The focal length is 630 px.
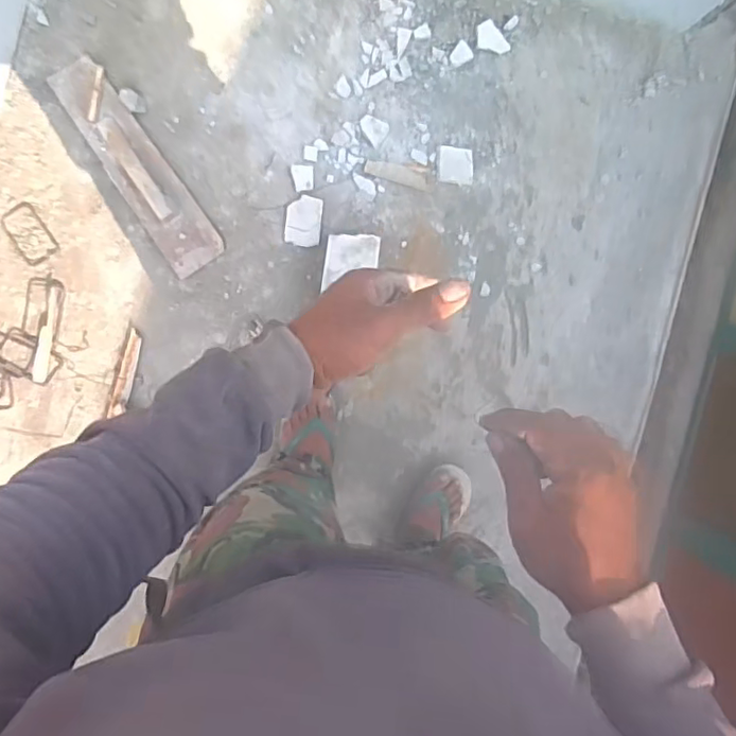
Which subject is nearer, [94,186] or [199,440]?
[199,440]

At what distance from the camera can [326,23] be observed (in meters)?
1.339

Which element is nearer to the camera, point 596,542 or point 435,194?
point 596,542

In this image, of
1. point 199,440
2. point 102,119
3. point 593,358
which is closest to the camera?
point 199,440

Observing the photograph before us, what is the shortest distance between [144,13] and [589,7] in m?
0.972

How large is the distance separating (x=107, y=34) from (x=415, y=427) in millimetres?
1085

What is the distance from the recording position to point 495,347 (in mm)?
1414

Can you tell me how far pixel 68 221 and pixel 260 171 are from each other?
41.8 centimetres

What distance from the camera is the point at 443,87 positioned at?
1360 millimetres

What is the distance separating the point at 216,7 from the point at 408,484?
3.647 feet

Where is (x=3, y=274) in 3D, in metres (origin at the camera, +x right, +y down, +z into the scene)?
(-0.766, -0.198, 1.317)

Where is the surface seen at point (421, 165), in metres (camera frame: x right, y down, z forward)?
(0.119, -0.447, 1.367)

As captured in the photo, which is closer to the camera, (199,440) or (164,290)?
(199,440)

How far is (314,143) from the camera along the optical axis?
1350 mm

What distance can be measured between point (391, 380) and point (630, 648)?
1.026 meters

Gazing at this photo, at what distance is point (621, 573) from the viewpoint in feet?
1.355

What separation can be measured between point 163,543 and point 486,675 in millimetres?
215

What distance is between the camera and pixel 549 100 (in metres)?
1.369

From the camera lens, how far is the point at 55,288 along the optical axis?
133.7 cm

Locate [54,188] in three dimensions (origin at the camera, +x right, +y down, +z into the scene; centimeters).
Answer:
(-66.5, -38.2, 131.9)

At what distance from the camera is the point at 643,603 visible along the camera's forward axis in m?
0.409

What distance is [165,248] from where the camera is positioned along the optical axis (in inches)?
53.11

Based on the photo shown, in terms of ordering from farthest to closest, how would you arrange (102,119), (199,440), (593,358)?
(593,358) > (102,119) > (199,440)
